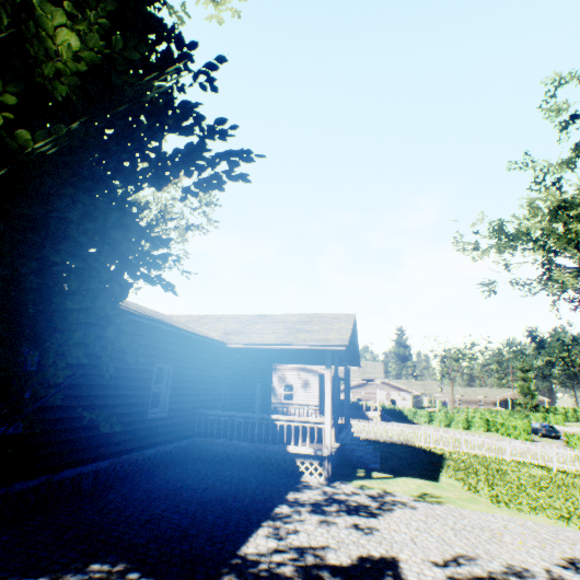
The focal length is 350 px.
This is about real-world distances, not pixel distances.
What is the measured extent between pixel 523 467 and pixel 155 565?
74.8 feet

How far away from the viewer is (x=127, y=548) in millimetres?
5533

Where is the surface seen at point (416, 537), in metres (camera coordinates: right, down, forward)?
(2.75, 5.47, 7.83)

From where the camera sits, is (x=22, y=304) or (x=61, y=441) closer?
(x=22, y=304)

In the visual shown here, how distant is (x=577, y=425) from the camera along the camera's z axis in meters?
69.8

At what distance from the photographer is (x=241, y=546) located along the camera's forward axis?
620 cm

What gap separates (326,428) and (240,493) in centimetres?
374

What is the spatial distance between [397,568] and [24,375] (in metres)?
7.15

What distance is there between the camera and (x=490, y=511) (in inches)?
420

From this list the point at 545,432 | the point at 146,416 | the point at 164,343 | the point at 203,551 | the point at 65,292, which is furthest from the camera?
the point at 545,432

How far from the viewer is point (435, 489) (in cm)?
1208

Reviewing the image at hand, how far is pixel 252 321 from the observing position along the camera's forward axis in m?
16.8

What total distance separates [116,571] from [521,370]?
88.2 meters

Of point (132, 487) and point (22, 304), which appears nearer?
point (22, 304)

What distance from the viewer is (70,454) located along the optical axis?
24.4 feet

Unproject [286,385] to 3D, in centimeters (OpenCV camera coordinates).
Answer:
(-62, 1113, 4057)

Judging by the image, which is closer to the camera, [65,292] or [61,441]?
[65,292]

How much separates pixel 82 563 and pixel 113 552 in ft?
1.63

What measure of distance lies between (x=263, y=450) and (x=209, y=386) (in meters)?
3.49

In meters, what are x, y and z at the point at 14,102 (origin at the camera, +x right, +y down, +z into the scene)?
(-1.13, -0.76, 1.38)

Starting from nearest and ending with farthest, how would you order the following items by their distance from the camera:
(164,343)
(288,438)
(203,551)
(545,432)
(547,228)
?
(203,551), (164,343), (288,438), (547,228), (545,432)

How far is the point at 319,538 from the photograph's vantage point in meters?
7.01

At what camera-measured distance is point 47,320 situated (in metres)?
1.80
